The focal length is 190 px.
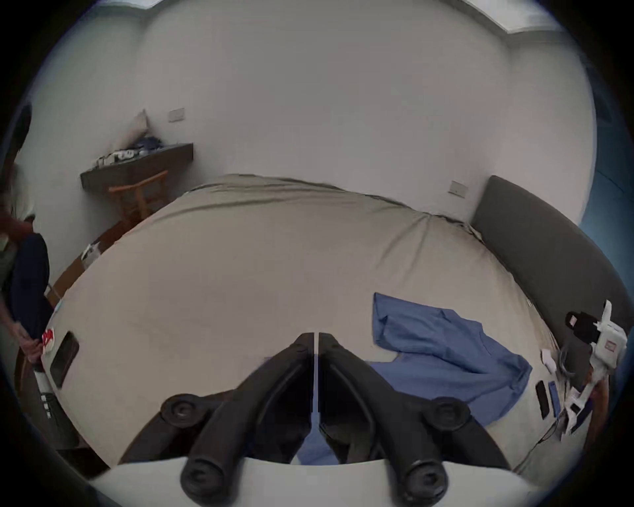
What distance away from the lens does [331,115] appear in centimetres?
93.3

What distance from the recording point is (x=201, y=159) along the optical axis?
1118 mm

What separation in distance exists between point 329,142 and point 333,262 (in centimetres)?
86.9

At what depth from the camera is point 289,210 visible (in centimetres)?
80.3

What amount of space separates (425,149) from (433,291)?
1.00 meters

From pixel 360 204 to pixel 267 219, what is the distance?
0.56 m

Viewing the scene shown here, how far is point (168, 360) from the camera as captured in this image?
238 millimetres

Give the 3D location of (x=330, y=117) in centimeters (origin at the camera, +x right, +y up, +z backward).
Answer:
(7.9, 83.0, -94.4)

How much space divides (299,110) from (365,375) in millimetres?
1272

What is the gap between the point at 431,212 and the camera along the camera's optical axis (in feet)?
4.06

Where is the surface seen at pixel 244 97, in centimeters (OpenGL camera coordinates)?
(-46.7, 100.8, -86.8)

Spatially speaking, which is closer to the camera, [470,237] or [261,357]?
[261,357]

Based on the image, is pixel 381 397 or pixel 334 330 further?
pixel 334 330

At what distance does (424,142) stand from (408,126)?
15.1cm

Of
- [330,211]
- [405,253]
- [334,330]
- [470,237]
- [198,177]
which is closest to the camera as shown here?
[334,330]

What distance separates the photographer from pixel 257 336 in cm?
33.1

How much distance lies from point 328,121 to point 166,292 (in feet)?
3.84

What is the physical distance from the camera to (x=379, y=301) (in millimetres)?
455

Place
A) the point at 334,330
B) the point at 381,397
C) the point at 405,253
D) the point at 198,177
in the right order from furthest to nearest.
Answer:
the point at 198,177
the point at 405,253
the point at 334,330
the point at 381,397

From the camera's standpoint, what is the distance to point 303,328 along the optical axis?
365 mm

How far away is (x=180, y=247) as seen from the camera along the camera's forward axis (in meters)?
0.49

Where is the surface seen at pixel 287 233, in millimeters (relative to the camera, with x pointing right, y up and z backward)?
(-105, 71, -642)
